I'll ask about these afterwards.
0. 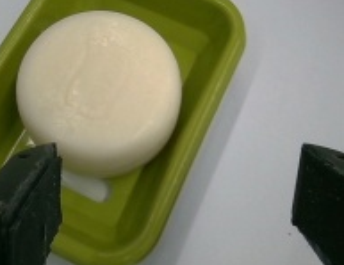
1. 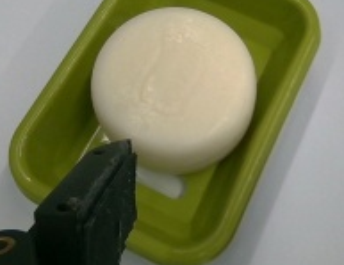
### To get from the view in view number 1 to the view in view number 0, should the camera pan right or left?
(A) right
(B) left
A

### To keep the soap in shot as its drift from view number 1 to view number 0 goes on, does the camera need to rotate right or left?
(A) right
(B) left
B

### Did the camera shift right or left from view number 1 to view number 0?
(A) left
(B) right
B

